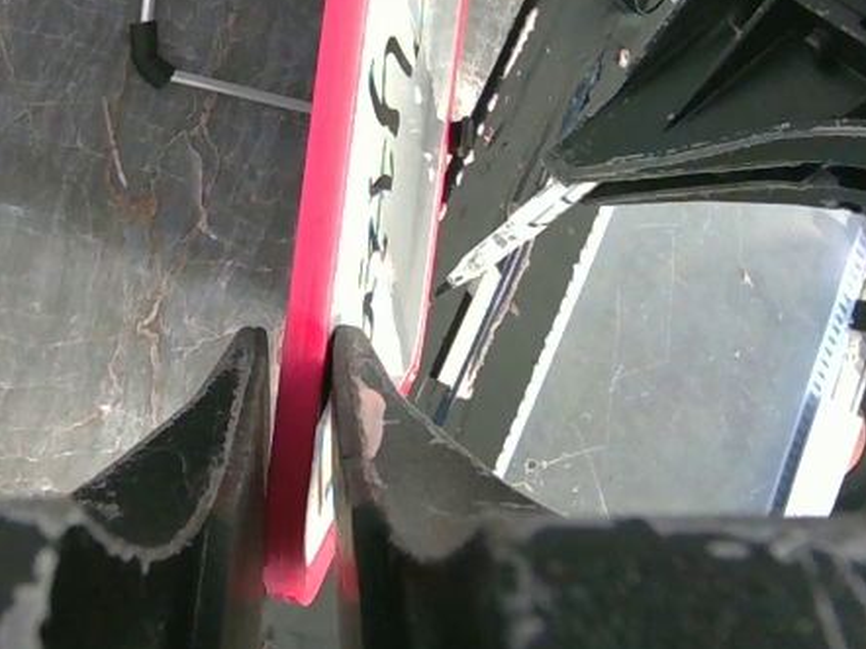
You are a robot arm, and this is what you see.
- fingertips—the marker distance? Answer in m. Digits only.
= 0.150
